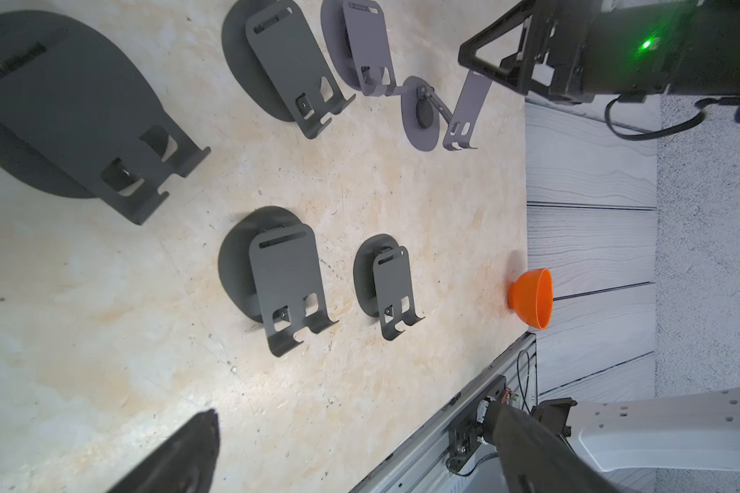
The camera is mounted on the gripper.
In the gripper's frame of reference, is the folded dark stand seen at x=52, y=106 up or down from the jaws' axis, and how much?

8.2cm up

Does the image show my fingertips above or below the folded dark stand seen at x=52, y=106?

Below

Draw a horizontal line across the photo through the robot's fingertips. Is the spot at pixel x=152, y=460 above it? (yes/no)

No

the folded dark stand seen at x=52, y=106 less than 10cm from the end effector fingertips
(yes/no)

No

